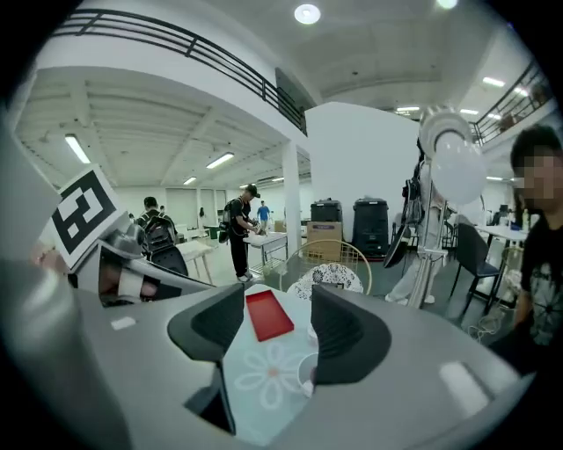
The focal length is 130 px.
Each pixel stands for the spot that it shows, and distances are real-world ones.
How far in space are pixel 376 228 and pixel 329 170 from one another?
1.61 meters

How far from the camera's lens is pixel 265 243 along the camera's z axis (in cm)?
193.4

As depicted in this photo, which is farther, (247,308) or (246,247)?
(246,247)

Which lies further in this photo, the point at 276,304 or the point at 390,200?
the point at 390,200

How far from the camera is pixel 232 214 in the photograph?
2.08 metres

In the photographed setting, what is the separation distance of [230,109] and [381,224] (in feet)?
9.07

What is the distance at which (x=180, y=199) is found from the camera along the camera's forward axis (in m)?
4.87

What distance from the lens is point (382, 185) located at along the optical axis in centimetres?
216.0

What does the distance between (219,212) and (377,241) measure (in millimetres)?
5516

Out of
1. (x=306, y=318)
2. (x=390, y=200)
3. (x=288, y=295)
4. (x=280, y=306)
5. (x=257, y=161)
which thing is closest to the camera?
(x=306, y=318)

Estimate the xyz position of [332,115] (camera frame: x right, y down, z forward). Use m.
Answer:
(1.251, -2.547, 2.552)

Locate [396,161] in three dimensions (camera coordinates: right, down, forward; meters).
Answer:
(2.238, -1.177, 1.955)

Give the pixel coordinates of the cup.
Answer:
[306,372]

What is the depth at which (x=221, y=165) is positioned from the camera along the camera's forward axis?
4090 millimetres

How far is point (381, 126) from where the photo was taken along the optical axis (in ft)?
6.56

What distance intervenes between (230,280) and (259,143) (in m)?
3.07

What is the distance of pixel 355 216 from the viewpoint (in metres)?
2.07

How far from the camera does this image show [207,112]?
1.57m
